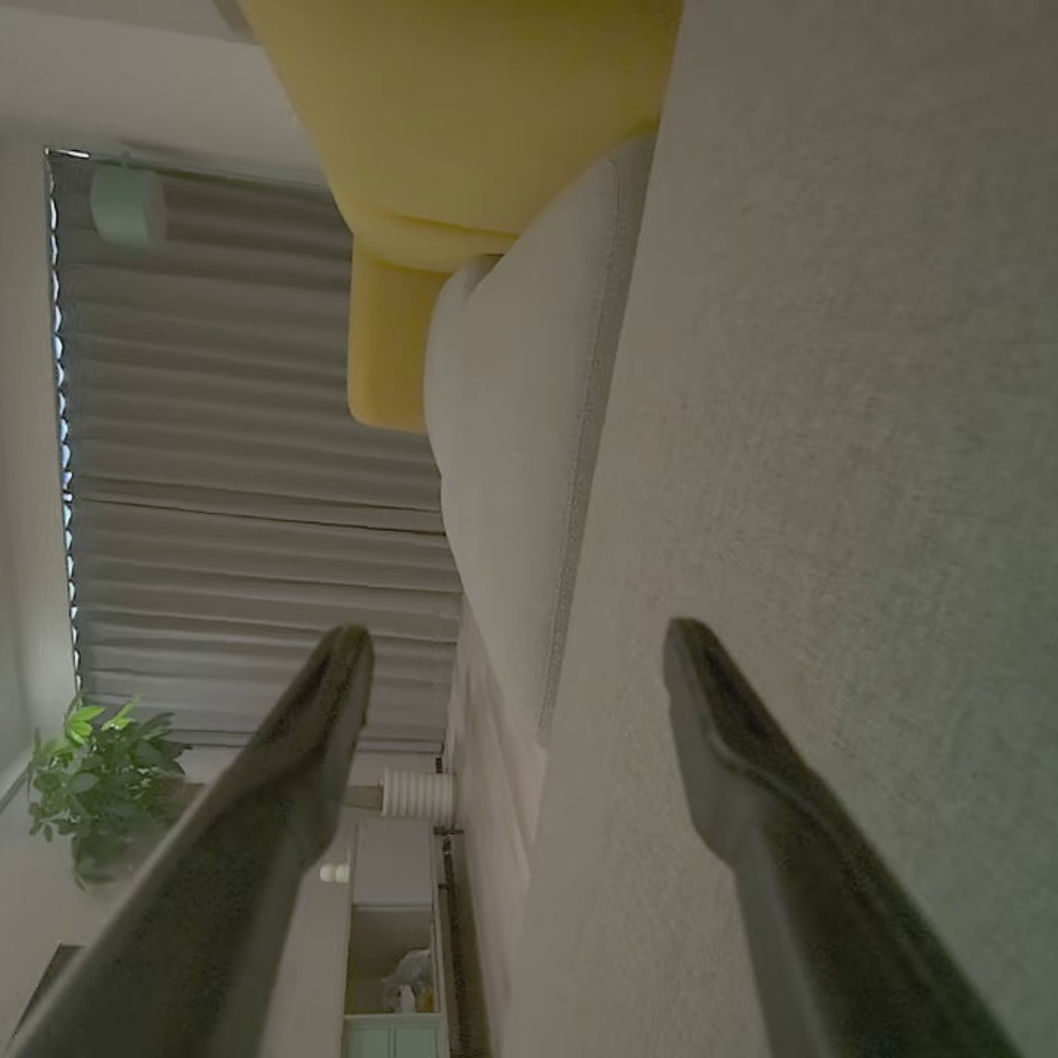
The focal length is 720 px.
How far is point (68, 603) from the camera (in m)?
3.775
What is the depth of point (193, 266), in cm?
335.3
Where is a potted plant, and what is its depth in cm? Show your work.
Pixel: (106, 795)
Opposite edges: (46, 837), (170, 720)
Size in pixels = sqrt((170 - 46)**2 + (837 - 720)**2) = 170 px
Actual size ~ 73.8 cm
Distance = focal length * actual size / size in pixels = 720 * 73.8 / 170 = 312.6 cm
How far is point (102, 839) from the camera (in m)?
3.220
